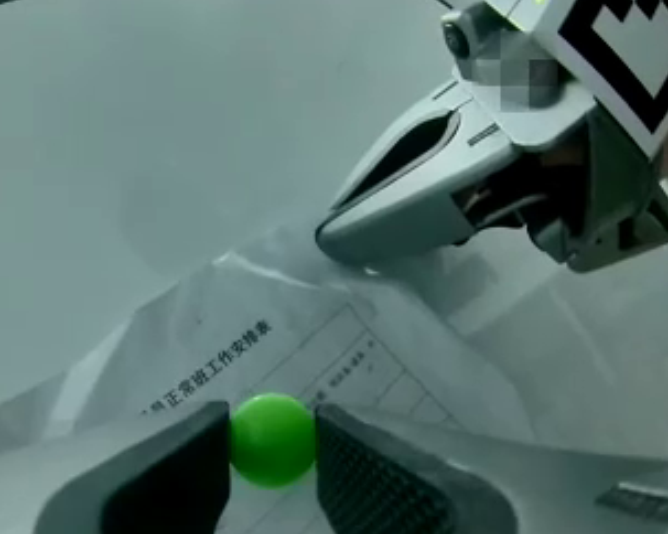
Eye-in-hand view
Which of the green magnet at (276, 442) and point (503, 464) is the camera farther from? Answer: the green magnet at (276, 442)
